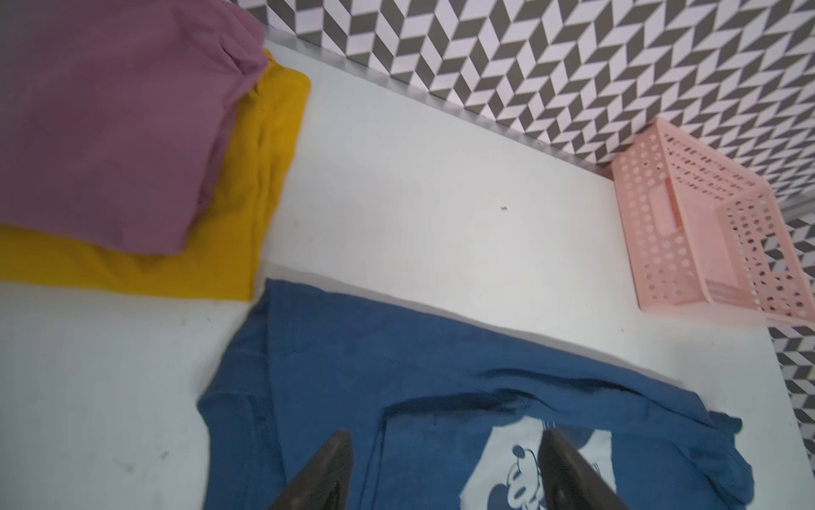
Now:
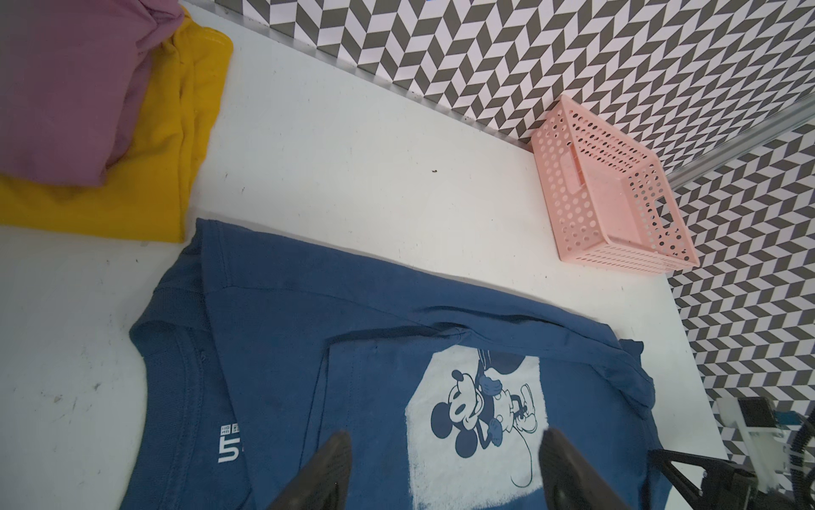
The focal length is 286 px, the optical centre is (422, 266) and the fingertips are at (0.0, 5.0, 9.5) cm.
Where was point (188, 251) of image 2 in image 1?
[256, 310]
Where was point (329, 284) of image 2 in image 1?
[390, 346]
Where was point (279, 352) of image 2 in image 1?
[336, 424]
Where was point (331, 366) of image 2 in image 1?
[386, 442]
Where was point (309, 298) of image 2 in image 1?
[369, 363]
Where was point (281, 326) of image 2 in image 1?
[339, 394]
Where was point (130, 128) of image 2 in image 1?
[212, 184]
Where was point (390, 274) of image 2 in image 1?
[453, 334]
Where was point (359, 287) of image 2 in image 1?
[420, 349]
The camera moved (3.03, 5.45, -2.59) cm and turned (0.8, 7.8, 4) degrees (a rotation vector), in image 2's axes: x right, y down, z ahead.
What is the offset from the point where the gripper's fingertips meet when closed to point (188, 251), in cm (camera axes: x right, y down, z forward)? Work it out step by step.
Match in image 1: (256, 310)
Lens distortion: small
Corrected for the turn = (256, 310) rotated by (-0.8, -7.8, -4) degrees = (203, 333)
Parallax in y = 333 − 251 = 82 px
Pixels from centre = 333 − 266 = 67 px
Depth = (focal length × move down − pixels from centre × move ahead) / parallax = (286 × 5.45 − 67 × (-2.59)) / 82 = (1558.7 − (-173.53)) / 82 = 1732.23 / 82 = 21.1 cm
Right of the camera = (x − centre x) × depth / focal length = (188 − 422) × 21.1 / 286 = -17.3 cm
Down from the camera = (y − centre y) × depth / focal length = (251 − 266) × 21.1 / 286 = -1.1 cm
Offset = (right, down, depth) − fingertips = (-17.3, -1.1, 21.1) − (0.0, 5.0, 9.5) = (-17.3, -6.1, 11.6) cm
Would the fingertips close on that exact spot? no
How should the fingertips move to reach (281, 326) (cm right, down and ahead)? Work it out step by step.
Match in image 1: (339, 394)
Lens distortion: small
Corrected for the turn = (339, 394) rotated by (-0.8, -7.8, -4) degrees = (304, 412)
Parallax in y = 412 − 326 = 86 px
Pixels from centre = 412 − 266 = 146 px
Depth = (focal length × move down − pixels from centre × move ahead) / parallax = (286 × 5.45 − 146 × (-2.59)) / 86 = (1558.7 − (-378.14)) / 86 = 1936.84 / 86 = 22.5 cm
Right of the camera ≈ -11.2 cm
Down from the camera ≈ 4.4 cm
Offset = (right, down, depth) − fingertips = (-11.2, 4.4, 22.5) − (0.0, 5.0, 9.5) = (-11.2, -0.6, 13.0) cm
Would the fingertips close on that exact spot? no
